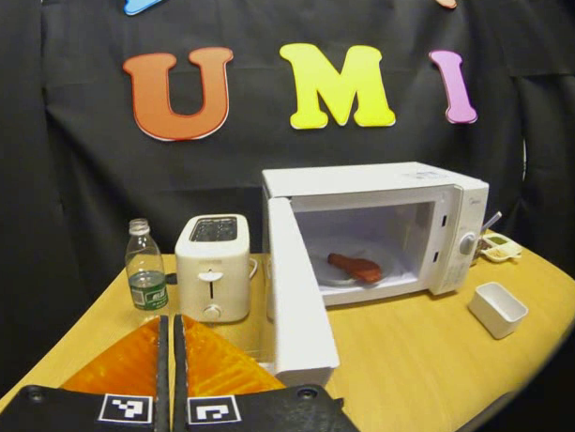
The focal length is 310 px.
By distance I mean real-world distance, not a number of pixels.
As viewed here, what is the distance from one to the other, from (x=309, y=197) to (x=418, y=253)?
27.2 centimetres

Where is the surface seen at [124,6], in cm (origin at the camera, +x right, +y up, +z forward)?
(-41.2, 70.0, 57.3)

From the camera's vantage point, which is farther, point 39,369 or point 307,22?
point 307,22

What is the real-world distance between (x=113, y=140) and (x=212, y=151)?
0.890 ft

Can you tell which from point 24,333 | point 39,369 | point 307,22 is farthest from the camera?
point 307,22

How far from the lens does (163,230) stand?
2.502ft

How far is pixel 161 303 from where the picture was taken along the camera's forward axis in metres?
0.409

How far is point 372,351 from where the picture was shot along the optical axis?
15.83 inches

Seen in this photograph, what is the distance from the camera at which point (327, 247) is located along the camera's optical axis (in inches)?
25.53

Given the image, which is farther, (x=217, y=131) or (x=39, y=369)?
(x=217, y=131)

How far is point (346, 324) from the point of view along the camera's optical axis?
0.472 meters

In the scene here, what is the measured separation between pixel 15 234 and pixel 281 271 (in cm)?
70.1

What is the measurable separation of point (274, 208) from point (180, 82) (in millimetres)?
560

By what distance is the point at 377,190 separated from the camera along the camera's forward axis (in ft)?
1.424

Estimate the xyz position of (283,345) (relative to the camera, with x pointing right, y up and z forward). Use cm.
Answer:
(0.3, -7.4, 14.2)

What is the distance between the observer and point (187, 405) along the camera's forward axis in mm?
71

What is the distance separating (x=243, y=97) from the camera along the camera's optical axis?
2.451ft

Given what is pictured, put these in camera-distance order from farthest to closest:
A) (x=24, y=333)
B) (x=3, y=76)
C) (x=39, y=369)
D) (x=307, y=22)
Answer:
(x=307, y=22) → (x=24, y=333) → (x=3, y=76) → (x=39, y=369)

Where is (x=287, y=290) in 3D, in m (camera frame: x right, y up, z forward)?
(0.002, -0.056, 0.195)

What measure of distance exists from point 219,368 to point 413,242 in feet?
1.727

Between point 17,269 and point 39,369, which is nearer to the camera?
point 39,369

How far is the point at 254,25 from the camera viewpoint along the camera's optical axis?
70.4cm

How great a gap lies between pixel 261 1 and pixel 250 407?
0.989 m
